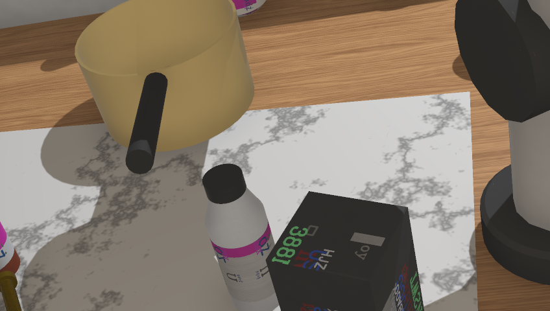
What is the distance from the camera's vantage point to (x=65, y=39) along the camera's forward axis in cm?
114.7

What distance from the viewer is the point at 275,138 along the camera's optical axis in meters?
0.884

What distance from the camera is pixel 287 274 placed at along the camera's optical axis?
0.569 m

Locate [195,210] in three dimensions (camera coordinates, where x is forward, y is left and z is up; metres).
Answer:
(0.823, 0.073, -0.051)

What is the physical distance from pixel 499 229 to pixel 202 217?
272 millimetres

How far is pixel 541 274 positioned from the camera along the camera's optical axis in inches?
25.98

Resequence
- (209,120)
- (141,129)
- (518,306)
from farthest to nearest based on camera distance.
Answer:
(209,120) > (141,129) > (518,306)

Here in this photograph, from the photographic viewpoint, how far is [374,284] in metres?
0.544

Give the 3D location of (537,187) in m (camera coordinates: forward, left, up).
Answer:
(0.646, -0.189, -0.023)

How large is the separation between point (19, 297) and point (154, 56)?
0.347 meters

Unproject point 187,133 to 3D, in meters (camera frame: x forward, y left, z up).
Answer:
(0.895, 0.087, 0.022)

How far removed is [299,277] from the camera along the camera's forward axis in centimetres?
56.6

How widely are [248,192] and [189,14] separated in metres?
0.386

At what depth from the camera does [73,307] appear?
0.757m

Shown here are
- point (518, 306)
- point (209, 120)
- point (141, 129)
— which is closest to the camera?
point (518, 306)

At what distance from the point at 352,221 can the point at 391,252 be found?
0.109 ft

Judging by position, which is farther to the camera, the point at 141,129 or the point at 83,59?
the point at 83,59

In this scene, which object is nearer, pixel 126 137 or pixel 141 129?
pixel 141 129

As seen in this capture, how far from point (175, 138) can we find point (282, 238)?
33.9 centimetres

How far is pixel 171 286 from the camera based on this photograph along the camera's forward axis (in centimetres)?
75.2

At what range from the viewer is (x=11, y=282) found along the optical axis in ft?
2.562

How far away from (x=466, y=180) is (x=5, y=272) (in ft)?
1.343

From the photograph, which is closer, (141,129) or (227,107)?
(141,129)
